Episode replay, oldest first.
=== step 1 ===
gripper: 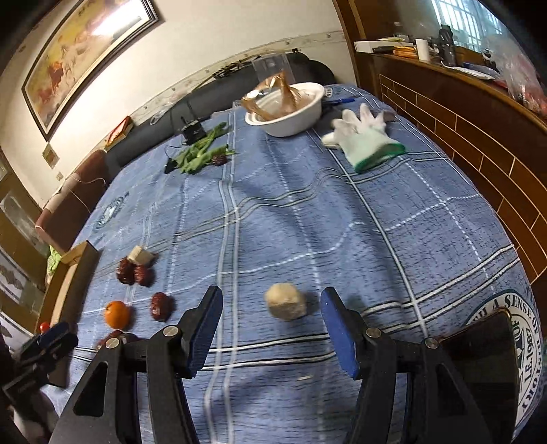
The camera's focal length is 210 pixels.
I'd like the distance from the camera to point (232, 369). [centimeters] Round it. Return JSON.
{"result_cm": 13}
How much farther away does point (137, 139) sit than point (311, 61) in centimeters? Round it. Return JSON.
{"result_cm": 29}
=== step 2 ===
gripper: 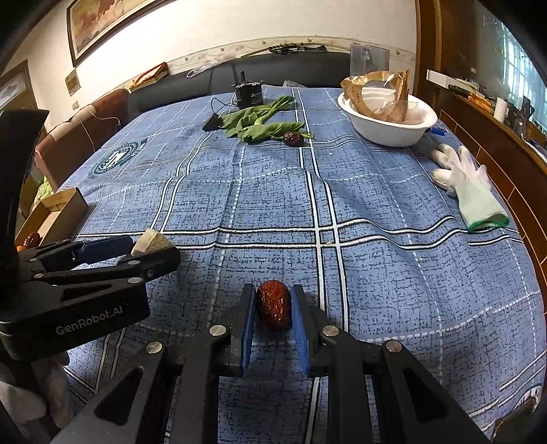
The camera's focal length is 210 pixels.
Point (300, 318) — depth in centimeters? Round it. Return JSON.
{"result_cm": 9}
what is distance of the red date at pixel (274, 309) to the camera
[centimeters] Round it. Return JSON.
{"result_cm": 11}
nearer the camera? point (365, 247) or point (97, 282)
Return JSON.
{"result": "point (97, 282)"}
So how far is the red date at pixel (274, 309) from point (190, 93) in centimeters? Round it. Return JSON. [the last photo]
{"result_cm": 145}
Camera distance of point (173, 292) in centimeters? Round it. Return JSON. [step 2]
{"result_cm": 14}
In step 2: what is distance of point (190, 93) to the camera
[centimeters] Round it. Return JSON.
{"result_cm": 106}
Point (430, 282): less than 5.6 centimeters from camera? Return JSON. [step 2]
{"result": false}
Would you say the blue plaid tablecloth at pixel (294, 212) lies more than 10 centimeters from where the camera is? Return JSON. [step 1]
{"result": true}
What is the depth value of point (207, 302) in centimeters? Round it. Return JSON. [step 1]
{"result_cm": 9}
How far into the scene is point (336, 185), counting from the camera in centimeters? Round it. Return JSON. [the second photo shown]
{"result_cm": 19}
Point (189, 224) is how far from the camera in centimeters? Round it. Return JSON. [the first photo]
{"result_cm": 27}
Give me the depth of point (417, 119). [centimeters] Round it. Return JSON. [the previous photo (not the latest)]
{"result_cm": 49}
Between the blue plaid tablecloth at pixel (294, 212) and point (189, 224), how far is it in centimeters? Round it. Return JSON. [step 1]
{"result_cm": 14}
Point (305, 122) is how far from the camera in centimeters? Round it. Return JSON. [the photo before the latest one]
{"result_cm": 30}
